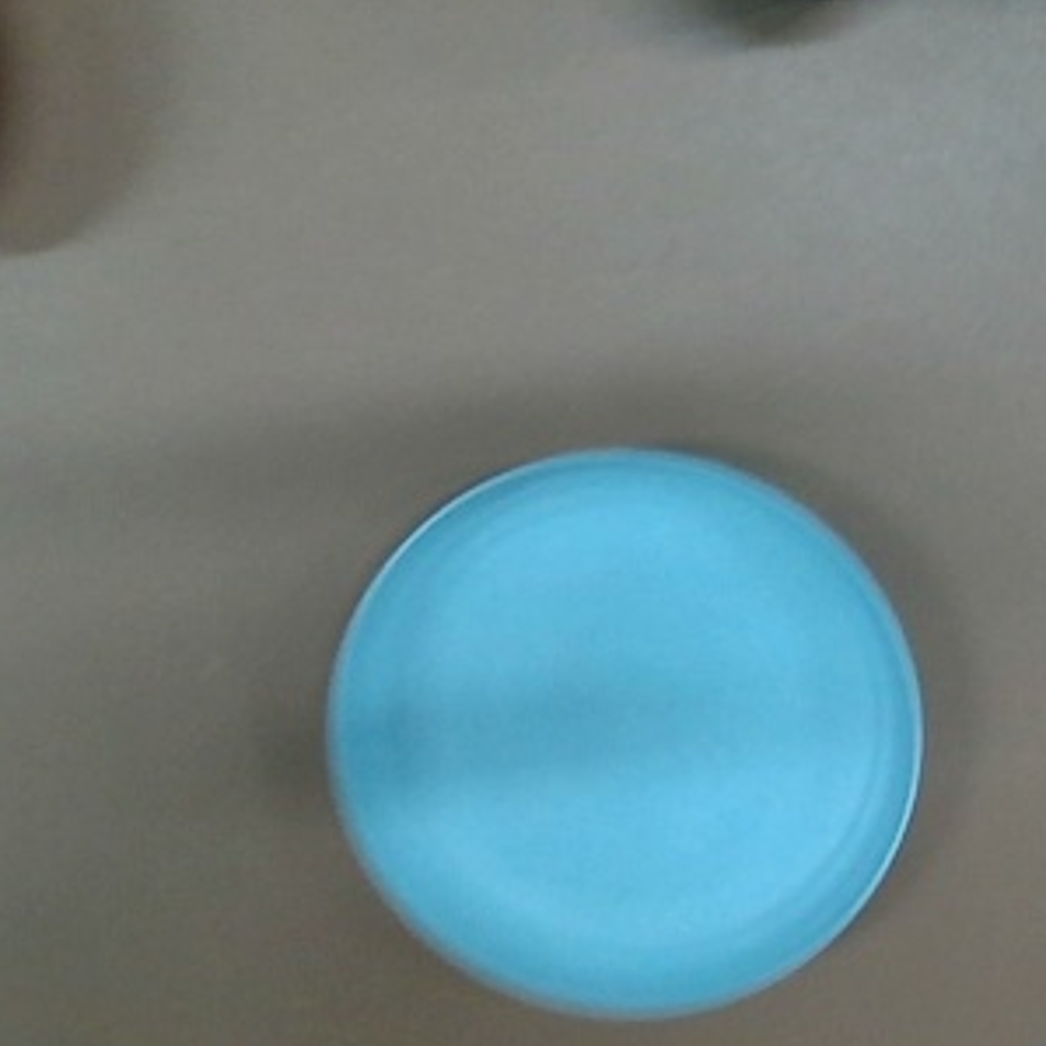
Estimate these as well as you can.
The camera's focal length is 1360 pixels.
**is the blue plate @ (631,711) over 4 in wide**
Yes.

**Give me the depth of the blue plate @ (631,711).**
Somewhere near 47.7 cm.

